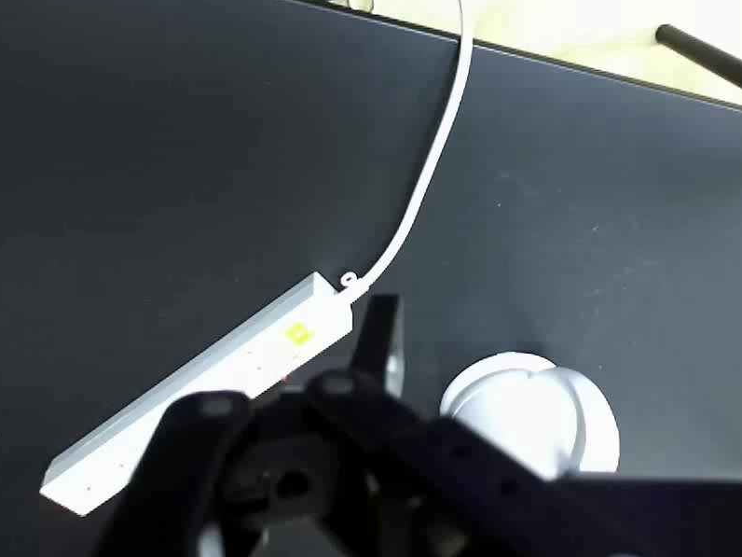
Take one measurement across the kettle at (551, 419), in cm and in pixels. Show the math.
Physical span ≈ 17.4 cm
Edge pixels: (468, 367), (619, 461)
Span in the image = sqrt((619 - 468)^2 + (461 - 367)^2) = 178 px
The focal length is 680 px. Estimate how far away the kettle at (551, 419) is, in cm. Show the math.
Depth = focal length * physical span / span in the image = 680 * 17.4 / 178 = 66.5 cm
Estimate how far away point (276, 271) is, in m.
0.59
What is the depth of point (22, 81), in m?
0.48
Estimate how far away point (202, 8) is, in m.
0.48
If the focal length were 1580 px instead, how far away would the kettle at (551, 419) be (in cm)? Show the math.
Depth = focal length * physical span / span in the image = 1580 * 17.4 / 178 = 154.4 cm
